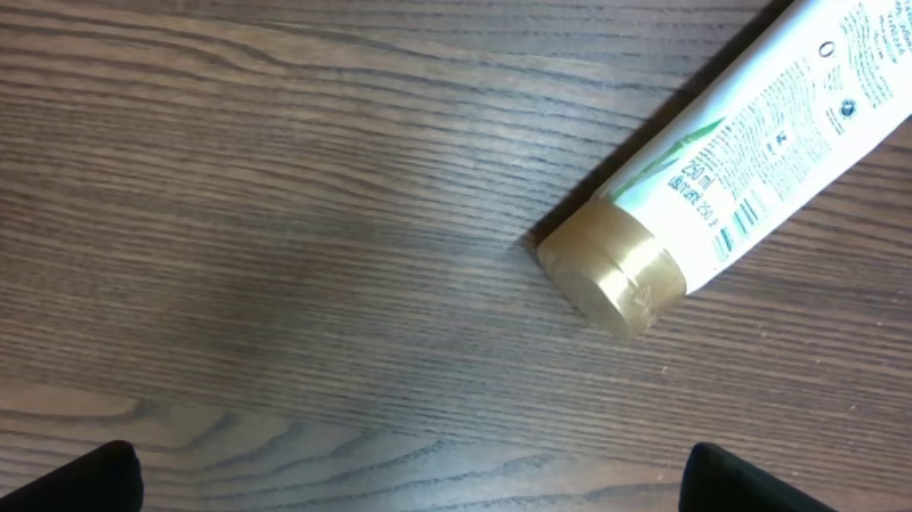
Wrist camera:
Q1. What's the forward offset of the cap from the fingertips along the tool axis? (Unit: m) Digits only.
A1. 0.085

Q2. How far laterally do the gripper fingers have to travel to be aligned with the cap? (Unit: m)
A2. right: 0.069

